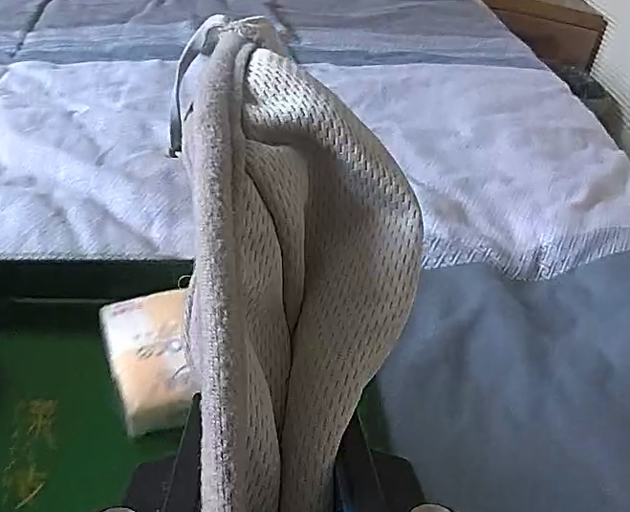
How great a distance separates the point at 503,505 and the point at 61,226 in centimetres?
33.2

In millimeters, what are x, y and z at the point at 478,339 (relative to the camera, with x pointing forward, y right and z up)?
(370, 104, -52)

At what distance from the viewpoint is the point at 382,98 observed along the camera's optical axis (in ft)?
1.986

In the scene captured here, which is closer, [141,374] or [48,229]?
[141,374]

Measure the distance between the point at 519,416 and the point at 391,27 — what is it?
608mm

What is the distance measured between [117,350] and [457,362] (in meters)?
0.198

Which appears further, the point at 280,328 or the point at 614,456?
the point at 614,456

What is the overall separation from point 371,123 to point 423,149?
0.190 ft

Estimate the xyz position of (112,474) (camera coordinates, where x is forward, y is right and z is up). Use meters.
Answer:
(0.273, -0.099, -0.109)

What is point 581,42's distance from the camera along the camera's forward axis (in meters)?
1.501

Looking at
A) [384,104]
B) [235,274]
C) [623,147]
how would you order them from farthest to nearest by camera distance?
1. [623,147]
2. [384,104]
3. [235,274]

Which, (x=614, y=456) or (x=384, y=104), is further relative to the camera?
(x=384, y=104)

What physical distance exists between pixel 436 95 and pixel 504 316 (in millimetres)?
324

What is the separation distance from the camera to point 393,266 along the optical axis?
0.114 metres

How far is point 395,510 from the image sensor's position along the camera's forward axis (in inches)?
3.28

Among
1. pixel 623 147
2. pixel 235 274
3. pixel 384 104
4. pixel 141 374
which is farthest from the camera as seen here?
pixel 623 147

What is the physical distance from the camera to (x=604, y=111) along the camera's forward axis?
1.490m

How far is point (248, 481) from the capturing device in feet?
0.297

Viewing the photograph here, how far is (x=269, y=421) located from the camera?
0.321 ft

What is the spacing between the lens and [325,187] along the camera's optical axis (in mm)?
118

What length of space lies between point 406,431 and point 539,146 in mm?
372

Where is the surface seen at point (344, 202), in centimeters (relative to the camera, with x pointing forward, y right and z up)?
(11.8, 0.6, 1.0)

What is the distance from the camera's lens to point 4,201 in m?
0.402
